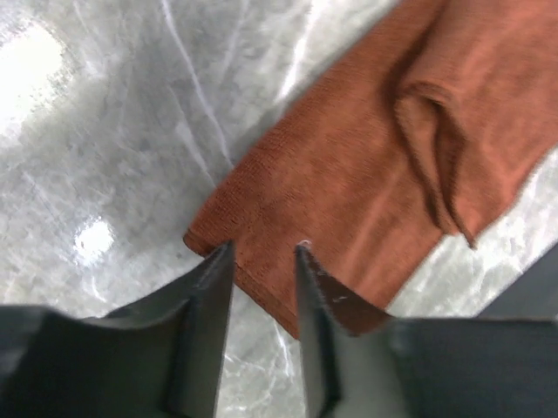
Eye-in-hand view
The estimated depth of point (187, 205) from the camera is 15.5 cm.
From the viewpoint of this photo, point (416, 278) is 24.8 cm away.
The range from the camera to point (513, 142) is 21.7 cm.
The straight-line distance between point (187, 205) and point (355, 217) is 9.1 cm.
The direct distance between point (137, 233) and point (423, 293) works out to 21.2 cm.
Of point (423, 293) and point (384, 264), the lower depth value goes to point (384, 264).
